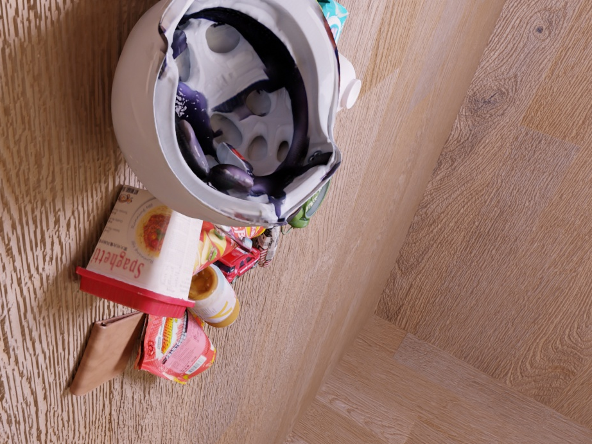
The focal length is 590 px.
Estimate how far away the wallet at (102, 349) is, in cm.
77.9
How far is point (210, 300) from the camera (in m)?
0.860
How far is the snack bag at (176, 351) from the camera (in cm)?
89.1
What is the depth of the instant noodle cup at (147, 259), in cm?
65.3
